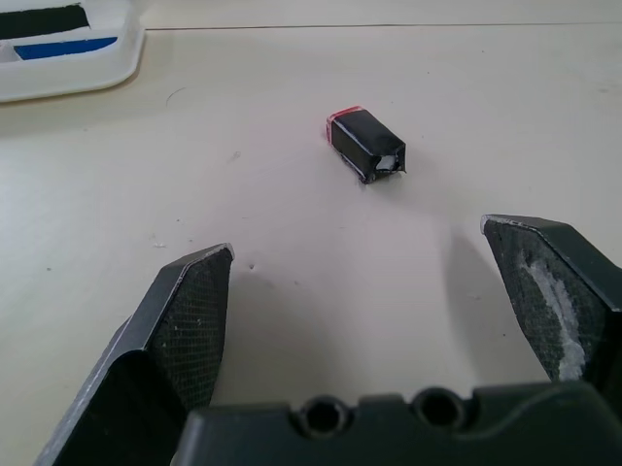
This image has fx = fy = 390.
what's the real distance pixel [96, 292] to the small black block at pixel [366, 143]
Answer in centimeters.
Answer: 9.3 centimeters.
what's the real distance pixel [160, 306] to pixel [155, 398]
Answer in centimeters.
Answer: 1.6 centimeters.
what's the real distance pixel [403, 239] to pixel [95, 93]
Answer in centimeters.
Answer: 16.0 centimeters.
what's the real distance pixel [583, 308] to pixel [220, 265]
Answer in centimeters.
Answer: 7.1 centimeters.
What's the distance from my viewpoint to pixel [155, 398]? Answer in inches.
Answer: 2.5 inches.
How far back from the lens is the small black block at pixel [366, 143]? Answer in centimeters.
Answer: 12.3 centimeters.
